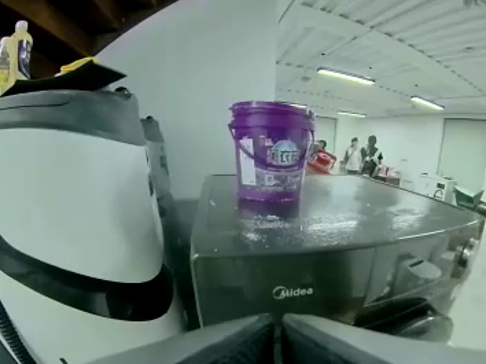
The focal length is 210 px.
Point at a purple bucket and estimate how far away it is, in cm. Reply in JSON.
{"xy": [271, 133], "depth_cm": 34.6}
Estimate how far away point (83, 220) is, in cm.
26.9
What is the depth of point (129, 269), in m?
0.35
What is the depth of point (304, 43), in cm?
268.8
